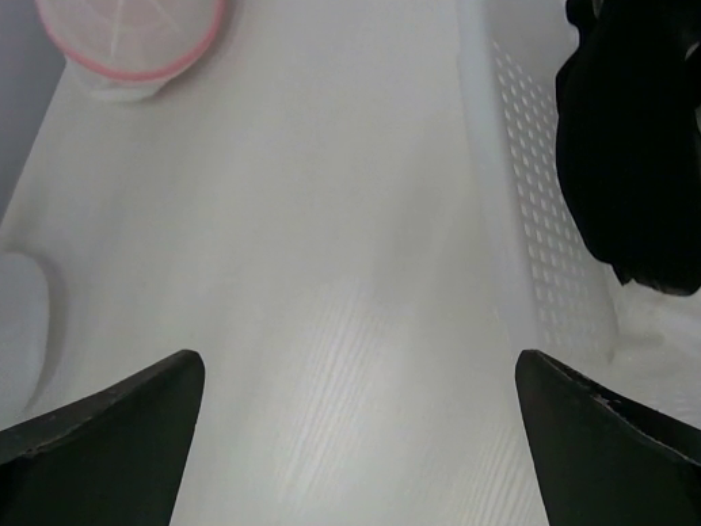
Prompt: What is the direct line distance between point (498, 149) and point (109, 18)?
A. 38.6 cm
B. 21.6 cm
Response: A.

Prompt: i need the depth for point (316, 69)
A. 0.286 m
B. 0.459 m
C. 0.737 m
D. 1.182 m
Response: B.

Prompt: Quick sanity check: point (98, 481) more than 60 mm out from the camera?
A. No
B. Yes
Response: B.

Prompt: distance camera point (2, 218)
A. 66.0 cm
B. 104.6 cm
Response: A.

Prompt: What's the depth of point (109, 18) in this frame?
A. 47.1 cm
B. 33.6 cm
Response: A.

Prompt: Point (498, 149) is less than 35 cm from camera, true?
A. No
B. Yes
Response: B.

